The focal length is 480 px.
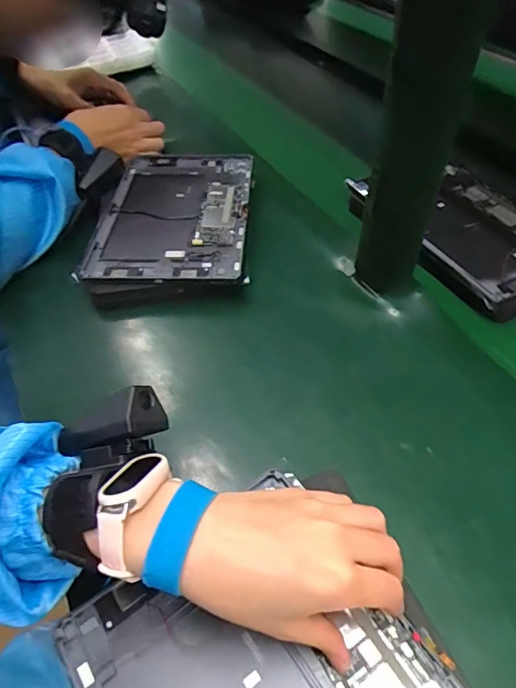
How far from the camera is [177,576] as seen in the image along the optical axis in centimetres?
23.1

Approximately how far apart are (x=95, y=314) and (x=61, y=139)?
0.259 meters

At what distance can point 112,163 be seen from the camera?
602 millimetres

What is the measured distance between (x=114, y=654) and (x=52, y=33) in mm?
966

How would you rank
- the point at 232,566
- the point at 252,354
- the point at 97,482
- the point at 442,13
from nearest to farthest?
the point at 232,566 → the point at 97,482 → the point at 442,13 → the point at 252,354

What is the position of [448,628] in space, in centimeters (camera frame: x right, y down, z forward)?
(12.0, 17.9, 30.1)

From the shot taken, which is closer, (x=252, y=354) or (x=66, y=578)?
(x=66, y=578)

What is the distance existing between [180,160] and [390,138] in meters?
0.322

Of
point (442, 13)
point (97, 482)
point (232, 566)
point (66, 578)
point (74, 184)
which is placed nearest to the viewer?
point (232, 566)

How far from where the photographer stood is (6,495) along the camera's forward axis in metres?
0.269

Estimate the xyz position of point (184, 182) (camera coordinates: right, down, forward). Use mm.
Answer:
(-92, -201, 596)

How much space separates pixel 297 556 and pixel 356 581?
0.031m

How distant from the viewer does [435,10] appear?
32.4 cm

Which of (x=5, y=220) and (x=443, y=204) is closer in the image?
(x=5, y=220)

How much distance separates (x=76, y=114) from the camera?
63.1cm

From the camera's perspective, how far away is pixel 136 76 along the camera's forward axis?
2.918 feet

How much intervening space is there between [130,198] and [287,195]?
19.6cm

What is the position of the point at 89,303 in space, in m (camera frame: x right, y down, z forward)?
(-0.174, -0.041, 0.493)

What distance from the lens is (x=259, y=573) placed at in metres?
0.225

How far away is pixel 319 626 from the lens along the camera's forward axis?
0.812 ft

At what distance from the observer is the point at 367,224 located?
0.458 metres

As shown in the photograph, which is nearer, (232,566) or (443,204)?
(232,566)

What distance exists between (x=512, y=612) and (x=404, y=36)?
402 mm
